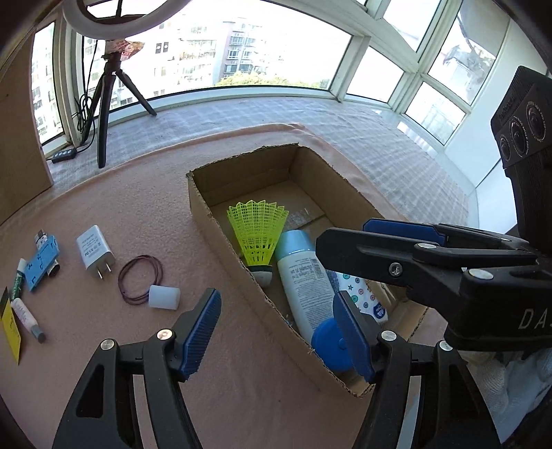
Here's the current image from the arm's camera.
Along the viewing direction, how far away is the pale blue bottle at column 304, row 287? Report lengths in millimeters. That's 193 mm.
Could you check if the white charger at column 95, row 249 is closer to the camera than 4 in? no
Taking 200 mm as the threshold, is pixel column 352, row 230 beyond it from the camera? no
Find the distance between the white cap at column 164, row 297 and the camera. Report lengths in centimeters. Roughly 17.3 cm.
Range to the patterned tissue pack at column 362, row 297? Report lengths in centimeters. It's roughly 19.6 cm from the lens.
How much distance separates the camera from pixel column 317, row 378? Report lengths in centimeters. I'd say 15.2 cm.
